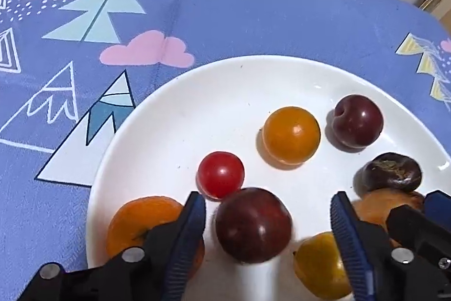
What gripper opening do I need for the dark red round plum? 38 mm
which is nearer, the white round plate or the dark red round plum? the dark red round plum
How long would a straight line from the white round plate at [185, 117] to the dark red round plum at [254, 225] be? 88 mm
